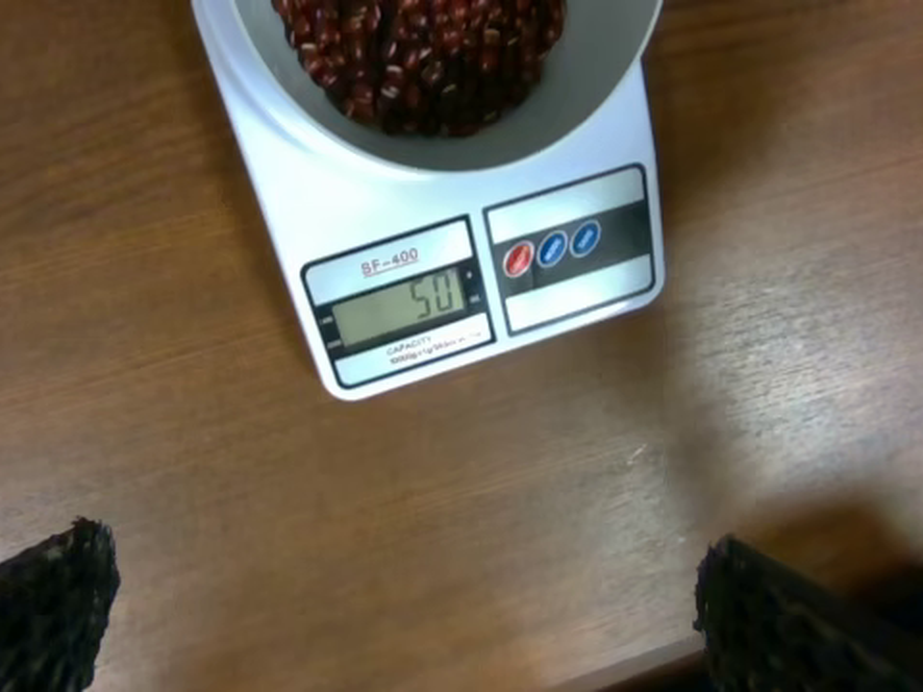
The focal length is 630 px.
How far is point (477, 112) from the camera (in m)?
0.206
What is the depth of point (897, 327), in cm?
31.3
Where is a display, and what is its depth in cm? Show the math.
Pixel: (424, 298)
Opposite edges: (339, 326), (460, 287)
Size in pixels = √((460 − 339)² + (326 − 287)²) = 127 px
Actual size ≈ 5.1 cm
Distance from the camera = focal length × actual size ÷ size in pixels = 630 × 5.1 ÷ 127 = 25.3 cm
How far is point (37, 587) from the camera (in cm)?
7.6
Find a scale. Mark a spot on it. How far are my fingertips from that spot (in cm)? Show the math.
Where the fingertips would meet: at (412, 567), depth ≈ 9.5 cm
Scale: at (466, 247), depth ≈ 24.5 cm
Ahead = object depth − fingertip depth = 24.5 − 9.5 = 15.0 cm
Right of the fingertips ≈ 1.9 cm
Down from the fingertips ≈ -7.3 cm
Distance = √(ahead² + right² + down²) = √(15.0² + 1.9² + (-7.3)²) = 16.8 cm
